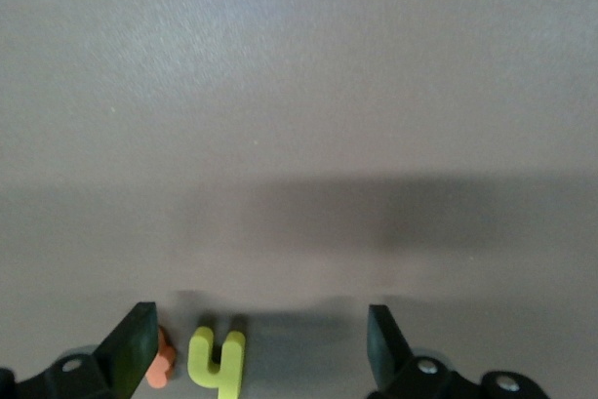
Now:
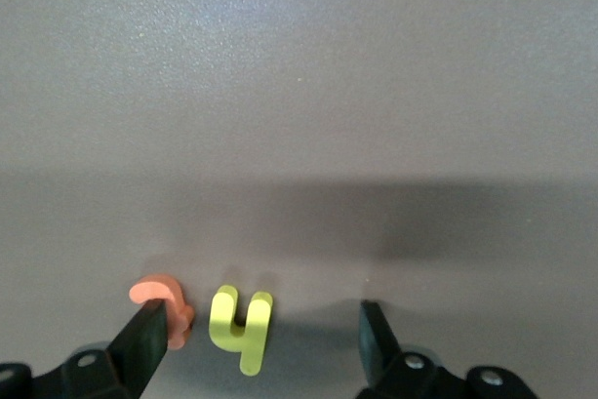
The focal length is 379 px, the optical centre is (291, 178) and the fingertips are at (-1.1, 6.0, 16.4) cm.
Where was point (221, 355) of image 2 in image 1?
[200, 391]
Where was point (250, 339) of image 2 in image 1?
[225, 376]
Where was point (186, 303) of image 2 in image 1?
[168, 343]
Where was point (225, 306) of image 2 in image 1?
[201, 349]
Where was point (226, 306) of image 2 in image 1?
[202, 349]
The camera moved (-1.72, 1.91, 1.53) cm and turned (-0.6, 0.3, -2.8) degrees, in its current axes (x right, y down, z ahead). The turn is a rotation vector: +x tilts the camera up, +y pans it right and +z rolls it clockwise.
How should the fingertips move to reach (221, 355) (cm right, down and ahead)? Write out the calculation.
In image 1: (200, 391)
Lens distortion: small
With the camera's turn undone = (200, 391) rotated by (0.6, -0.3, 2.8) degrees = (188, 381)
Parallax in x = 188 − 221 = -33 px
Pixels from centre = 188 − 291 = -103 px
Depth = (focal length × move right − pixels from centre × move ahead) / parallax = (379 × (-1.72) − (-103) × 1.53) / (-33) = (-651.88 − (-157.59)) / (-33) = -494.29 / (-33) = 15.0 cm
Right of the camera = (x − centre x) × depth / focal length = (221 − 291) × 15.0 / 379 = -2.8 cm
Down from the camera = (y − centre y) × depth / focal length = (355 − 178) × 15.0 / 379 = 7.0 cm
From the fingertips = (right, down, depth) − fingertips = (-2.8, 7.0, 15.0) − (-1.1, 6.0, 16.4) = (-1.7, 1.0, -1.4) cm
If I closed now, would that point be between the fingertips? yes
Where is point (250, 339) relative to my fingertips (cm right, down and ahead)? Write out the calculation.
In image 1: (225, 376)
Lens distortion: small
With the camera's turn undone = (225, 376) rotated by (0.6, -0.3, 2.8) degrees = (214, 368)
Parallax in x = 214 − 250 = -36 px
Pixels from centre = 214 − 291 = -77 px
Depth = (focal length × move right − pixels from centre × move ahead) / parallax = (379 × (-1.72) − (-77) × 1.53) / (-36) = (-651.88 − (-117.81)) / (-36) = -534.07 / (-36) = 14.8 cm
Right of the camera = (x − centre x) × depth / focal length = (250 − 291) × 14.8 / 379 = -1.6 cm
Down from the camera = (y − centre y) × depth / focal length = (339 − 178) × 14.8 / 379 = 6.3 cm
From the fingertips = (right, down, depth) − fingertips = (-1.6, 6.3, 14.8) − (-1.1, 6.0, 16.4) = (-0.5, 0.3, -1.6) cm
If I closed now, would that point be between the fingertips? yes
